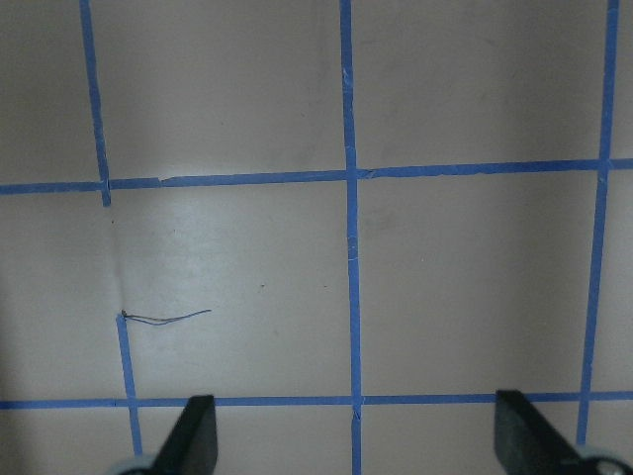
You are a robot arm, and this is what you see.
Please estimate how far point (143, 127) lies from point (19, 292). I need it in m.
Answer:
Roughly 0.226 m.
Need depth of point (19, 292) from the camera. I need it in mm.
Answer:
Looks like 485 mm.
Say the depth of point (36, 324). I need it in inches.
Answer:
Roughly 19.3 in from the viewpoint.
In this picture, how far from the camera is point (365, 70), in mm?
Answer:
Maybe 427 mm.
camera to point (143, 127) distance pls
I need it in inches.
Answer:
17.5 in, roughly.
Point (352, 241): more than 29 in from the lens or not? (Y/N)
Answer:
N
